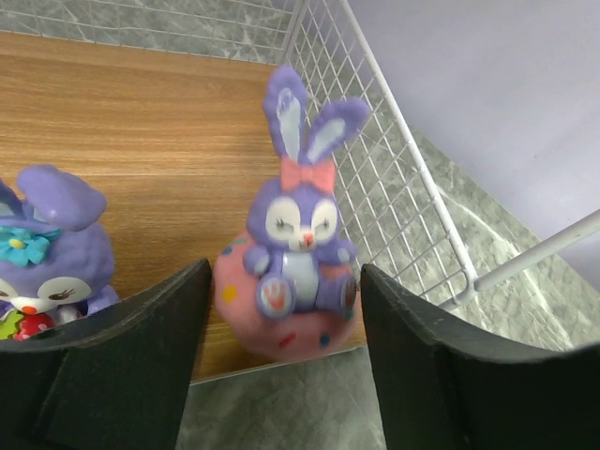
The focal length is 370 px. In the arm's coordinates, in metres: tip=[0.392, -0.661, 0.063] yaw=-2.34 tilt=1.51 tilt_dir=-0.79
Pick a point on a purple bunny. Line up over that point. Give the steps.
Purple bunny: at (298, 253)
Where the gripper would land: (284, 271)
Offset right in the picture: about -0.001 m
Offset up in the picture: about -0.004 m
Picture right, in the arm's axes = (cos(yaw), sin(yaw)) = (cos(-2.34), sin(-2.34)) = (-0.696, -0.718)
Picture up, in the arm's axes = (-sin(yaw), cos(yaw)) = (0.718, -0.696)
Move = offset right * picture right + offset up * picture up = -0.001 * (-0.696, -0.718) + (-0.004) * (0.718, -0.696) = (-0.002, 0.004) m
New position = tip + move = (0.392, -0.661) + (-0.002, 0.004) = (0.390, -0.657) m
Length of the move = sqrt((-0.002)^2 + 0.004^2) = 0.004 m
Lined up already (within 0.02 m)? 0.004 < 0.02, so yes
